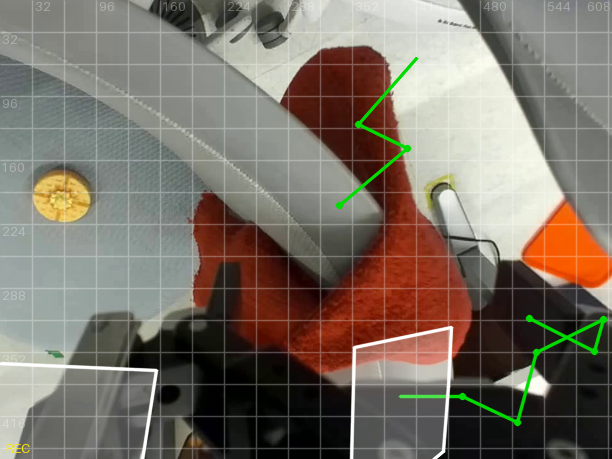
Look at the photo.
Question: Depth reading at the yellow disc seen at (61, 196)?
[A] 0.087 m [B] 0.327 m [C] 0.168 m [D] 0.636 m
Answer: D

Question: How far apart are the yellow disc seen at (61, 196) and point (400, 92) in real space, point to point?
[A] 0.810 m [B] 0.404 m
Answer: A

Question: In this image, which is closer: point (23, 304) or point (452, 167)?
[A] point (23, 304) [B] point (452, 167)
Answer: A

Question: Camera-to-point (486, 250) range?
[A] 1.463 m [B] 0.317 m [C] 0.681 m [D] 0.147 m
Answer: A

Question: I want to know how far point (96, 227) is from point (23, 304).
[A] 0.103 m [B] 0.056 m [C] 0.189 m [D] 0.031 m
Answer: C

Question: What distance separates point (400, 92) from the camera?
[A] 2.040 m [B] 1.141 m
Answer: B

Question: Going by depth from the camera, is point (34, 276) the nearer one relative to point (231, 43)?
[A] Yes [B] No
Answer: A

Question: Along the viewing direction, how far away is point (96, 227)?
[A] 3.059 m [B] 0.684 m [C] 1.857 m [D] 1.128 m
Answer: B

